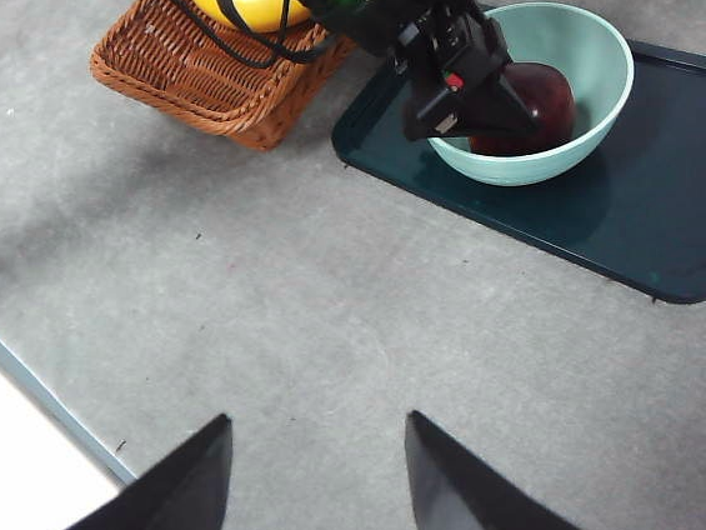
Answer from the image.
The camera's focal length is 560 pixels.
the plum located at (537, 103) left/right from fingers: Right by 12.4 centimetres
the bowl located at (606, 49) alignment move from the gripper's centerline: Right by 16.6 centimetres, up by 8.7 centimetres
required vertical end effector shift to the plum located at (537, 103), wrist frame: Up by 5.8 centimetres
the bowl located at (606, 49) forward distance from tips along the approach axis: 25.0 centimetres
the plum located at (537, 103) z-depth: 31.7 centimetres
